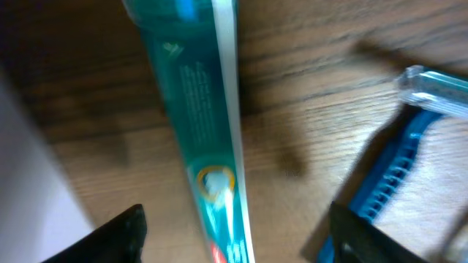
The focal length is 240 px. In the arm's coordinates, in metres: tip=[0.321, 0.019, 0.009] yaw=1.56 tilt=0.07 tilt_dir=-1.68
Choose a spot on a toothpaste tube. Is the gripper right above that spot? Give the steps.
Toothpaste tube: at (187, 26)
Going straight down, the gripper lands at: (231, 212)
Error right in the image ≈ -0.016 m
Error up in the image ≈ 0.070 m
Image right, in the arm's axes = (cos(yaw), sin(yaw)) = (cos(1.56), sin(1.56)) = (0.011, 1.000)
Image up, in the arm's axes = (-sin(yaw), cos(yaw)) = (-1.000, 0.011)
Move = error right × image right + error up × image up = -0.016 × (0.011, 1.000) + 0.070 × (-1.000, 0.011) = (-0.070, -0.015) m
Target = tip + move = (0.321, 0.019) + (-0.070, -0.015) = (0.251, 0.004) m
Distance to move = √((-0.070)² + (-0.015)²) = 0.072 m
Lined up (within 0.02 m)? 0.072 ≥ 0.02, so no
